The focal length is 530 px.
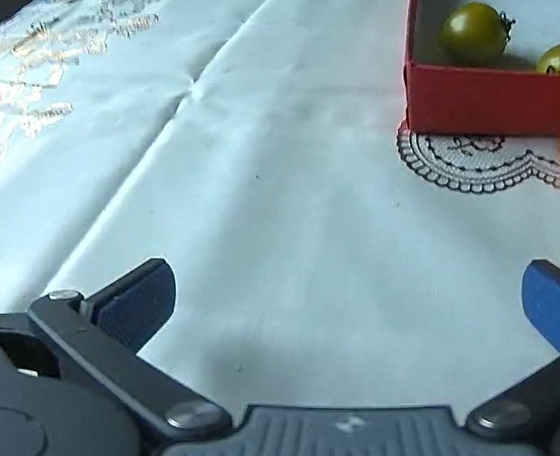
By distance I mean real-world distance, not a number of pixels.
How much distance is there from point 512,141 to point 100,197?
0.184m

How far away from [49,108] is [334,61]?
176 millimetres

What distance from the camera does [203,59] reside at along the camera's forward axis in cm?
30.8

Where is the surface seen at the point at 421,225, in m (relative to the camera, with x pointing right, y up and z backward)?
(0.051, 0.000, -0.188)

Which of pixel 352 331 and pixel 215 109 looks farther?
pixel 215 109

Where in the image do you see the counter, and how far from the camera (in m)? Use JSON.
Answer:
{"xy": [259, 139], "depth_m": 0.240}

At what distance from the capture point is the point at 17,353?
0.096 m

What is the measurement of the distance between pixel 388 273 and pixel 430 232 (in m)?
0.024

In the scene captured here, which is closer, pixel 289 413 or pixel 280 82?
pixel 289 413

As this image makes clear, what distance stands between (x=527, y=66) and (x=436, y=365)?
0.182 meters

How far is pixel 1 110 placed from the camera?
306mm

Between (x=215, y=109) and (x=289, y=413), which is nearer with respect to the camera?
(x=289, y=413)

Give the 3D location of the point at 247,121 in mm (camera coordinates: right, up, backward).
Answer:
(-16, 51, -251)

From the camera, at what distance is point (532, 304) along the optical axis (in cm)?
13.2

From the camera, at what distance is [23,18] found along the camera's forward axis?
45.2cm

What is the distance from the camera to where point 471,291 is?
0.535ft

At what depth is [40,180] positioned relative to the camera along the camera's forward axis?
0.244 metres

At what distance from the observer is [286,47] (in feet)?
0.996
